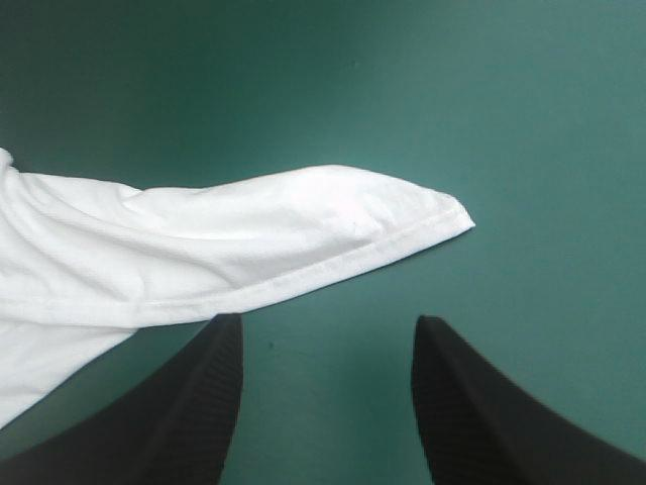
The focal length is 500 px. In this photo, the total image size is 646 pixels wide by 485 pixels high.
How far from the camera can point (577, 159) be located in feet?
1.27

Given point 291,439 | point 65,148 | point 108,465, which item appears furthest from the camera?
point 65,148

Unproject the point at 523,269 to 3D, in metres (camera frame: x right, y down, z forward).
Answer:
(0.147, 0.037, 0.366)

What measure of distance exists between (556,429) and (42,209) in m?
0.44

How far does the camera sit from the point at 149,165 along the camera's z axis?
16.62 inches

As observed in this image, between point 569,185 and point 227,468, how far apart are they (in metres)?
0.32

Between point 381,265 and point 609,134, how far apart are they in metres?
0.20

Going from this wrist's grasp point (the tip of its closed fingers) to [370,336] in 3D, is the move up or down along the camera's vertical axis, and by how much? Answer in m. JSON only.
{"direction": "down", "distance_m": 0.054}

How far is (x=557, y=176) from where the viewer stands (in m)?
0.38

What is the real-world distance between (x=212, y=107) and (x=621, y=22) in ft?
1.15

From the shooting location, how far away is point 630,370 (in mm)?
339

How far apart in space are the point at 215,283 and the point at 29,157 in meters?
0.21

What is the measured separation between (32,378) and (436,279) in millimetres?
311

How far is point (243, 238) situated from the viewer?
392 millimetres

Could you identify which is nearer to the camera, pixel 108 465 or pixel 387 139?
pixel 108 465

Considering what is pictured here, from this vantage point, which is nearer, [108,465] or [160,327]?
[108,465]

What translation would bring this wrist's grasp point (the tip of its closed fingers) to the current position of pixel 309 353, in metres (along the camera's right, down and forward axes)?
(-0.011, 0.066, 0.241)

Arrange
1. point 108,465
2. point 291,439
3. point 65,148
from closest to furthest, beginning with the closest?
point 108,465 < point 291,439 < point 65,148

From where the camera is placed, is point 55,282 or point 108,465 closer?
point 108,465

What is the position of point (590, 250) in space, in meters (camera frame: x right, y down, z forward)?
(0.195, 0.023, 0.365)

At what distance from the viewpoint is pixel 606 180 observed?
37.9cm

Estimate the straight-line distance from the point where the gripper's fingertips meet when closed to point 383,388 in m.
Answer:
0.25

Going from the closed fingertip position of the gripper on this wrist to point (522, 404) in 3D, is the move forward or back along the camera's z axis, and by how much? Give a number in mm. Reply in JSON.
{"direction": "back", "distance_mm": 41}

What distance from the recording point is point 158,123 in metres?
0.43

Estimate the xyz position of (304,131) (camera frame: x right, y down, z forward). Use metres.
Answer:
(-0.015, -0.073, 0.417)

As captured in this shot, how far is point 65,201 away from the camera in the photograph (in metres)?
0.42

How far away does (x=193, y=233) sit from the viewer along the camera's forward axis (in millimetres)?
398
